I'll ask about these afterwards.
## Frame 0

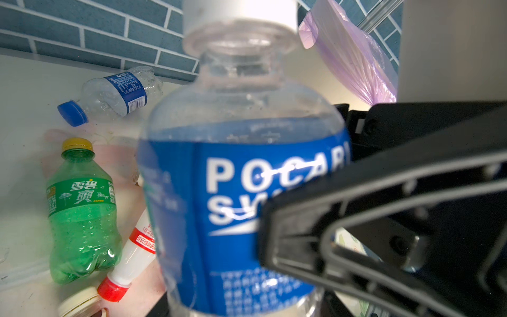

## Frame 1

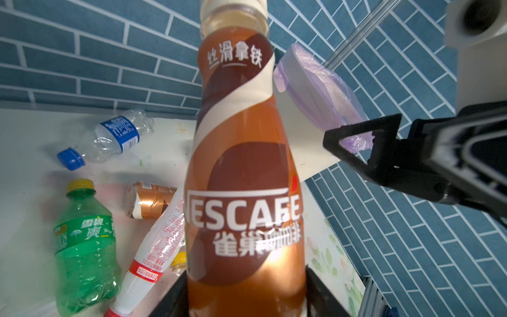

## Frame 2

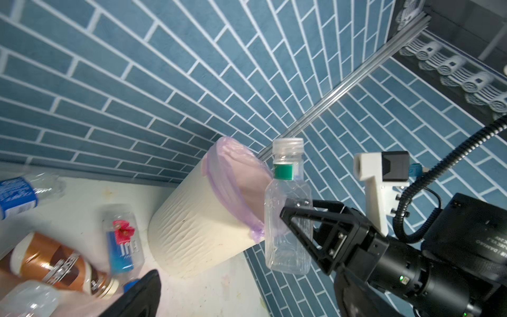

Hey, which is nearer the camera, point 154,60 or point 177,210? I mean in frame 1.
It's point 177,210.
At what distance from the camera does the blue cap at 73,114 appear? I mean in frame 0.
Looks like 25.1 centimetres.
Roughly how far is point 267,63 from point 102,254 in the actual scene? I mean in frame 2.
Somewhere around 56.3 centimetres.
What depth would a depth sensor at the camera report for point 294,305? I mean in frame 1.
Its depth is about 6.7 centimetres.
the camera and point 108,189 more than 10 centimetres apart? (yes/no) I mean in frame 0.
Yes.
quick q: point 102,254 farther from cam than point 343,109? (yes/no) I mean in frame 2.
No.
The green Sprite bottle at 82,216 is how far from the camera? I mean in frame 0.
Depth: 19.4 centimetres.
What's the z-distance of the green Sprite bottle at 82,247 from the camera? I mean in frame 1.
About 21.5 centimetres from the camera.
